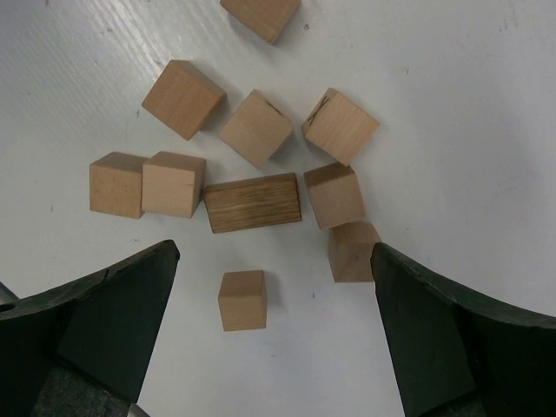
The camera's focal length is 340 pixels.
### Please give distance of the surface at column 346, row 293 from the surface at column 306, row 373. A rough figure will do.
Estimated: 9 cm.

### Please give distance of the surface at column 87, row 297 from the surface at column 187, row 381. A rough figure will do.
Estimated: 25 cm.

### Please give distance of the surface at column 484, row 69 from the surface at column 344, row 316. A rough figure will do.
Estimated: 20 cm.

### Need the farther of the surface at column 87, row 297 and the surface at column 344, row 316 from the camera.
Farther: the surface at column 344, row 316

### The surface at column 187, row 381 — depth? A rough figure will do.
Around 30 cm.

